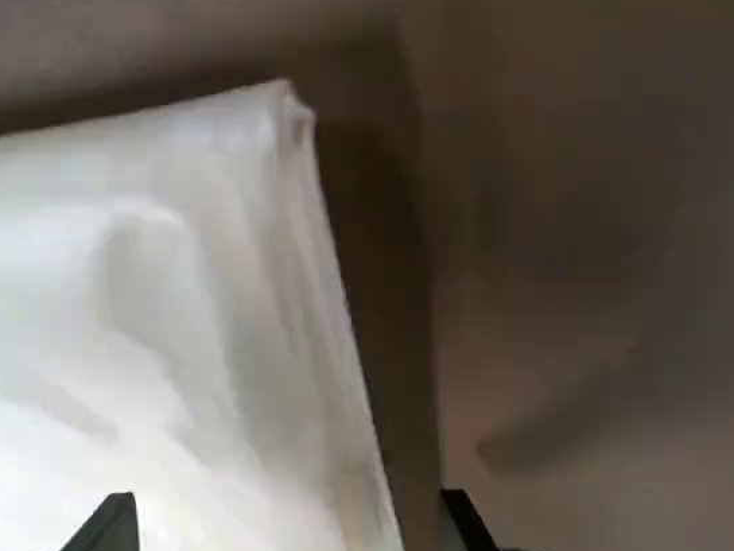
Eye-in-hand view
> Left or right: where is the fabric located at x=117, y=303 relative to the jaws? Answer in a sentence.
To center on the fabric located at x=117, y=303, the arm must translate left.
